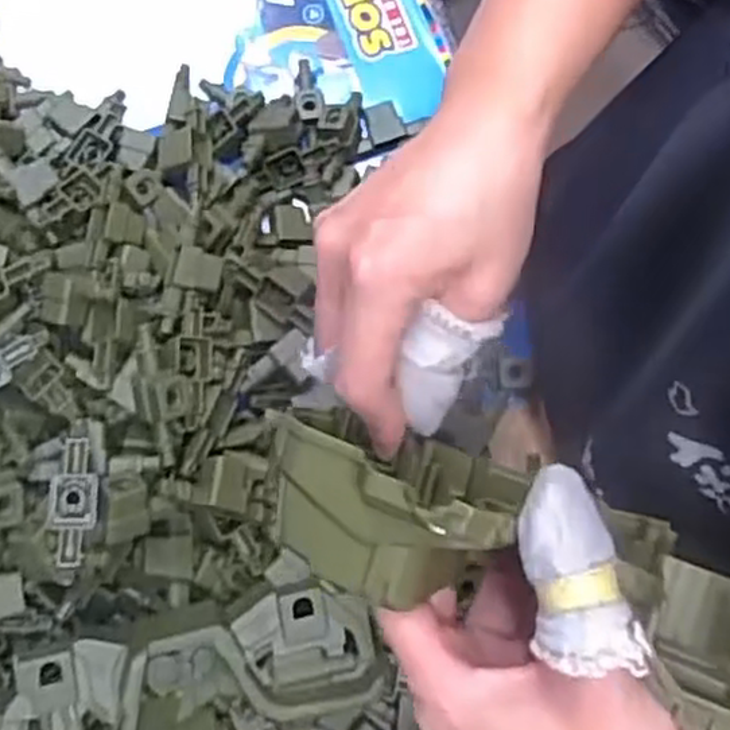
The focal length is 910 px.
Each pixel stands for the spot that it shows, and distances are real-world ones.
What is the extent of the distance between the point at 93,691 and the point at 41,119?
0.307 meters

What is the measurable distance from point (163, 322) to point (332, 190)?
125 millimetres

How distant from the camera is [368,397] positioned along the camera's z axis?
0.294 m

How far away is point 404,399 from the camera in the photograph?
1.016ft

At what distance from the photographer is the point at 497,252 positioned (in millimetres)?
291

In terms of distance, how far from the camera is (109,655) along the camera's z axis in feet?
1.428

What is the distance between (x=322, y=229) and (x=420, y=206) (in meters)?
0.036

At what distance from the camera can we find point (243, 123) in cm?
50.5

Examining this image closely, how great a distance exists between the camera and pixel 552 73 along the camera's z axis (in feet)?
0.964

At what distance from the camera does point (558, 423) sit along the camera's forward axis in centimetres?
44.9

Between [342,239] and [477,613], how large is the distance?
133mm

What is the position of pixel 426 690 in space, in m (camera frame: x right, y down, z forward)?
(0.017, 0.089, 0.286)

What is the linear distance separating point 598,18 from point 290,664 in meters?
0.321

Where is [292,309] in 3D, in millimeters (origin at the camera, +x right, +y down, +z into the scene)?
(-38, -33, 478)

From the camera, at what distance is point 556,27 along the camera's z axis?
0.295 metres

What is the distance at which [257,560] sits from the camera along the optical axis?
483mm

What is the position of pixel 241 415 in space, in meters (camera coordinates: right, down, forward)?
(-0.067, 0.023, 0.503)

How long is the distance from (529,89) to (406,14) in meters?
0.278
